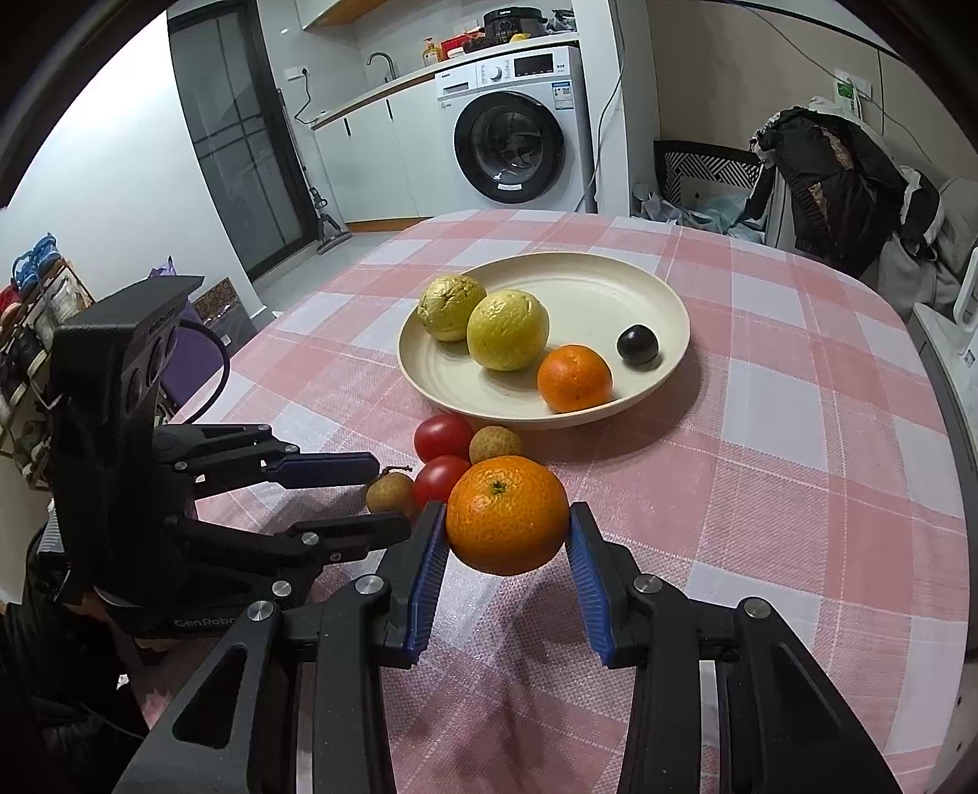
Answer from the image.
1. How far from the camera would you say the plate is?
10.1 in.
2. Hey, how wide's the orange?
1.5 in.
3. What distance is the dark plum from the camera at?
8.4 in.
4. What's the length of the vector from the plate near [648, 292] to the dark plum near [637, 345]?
2.9 in.
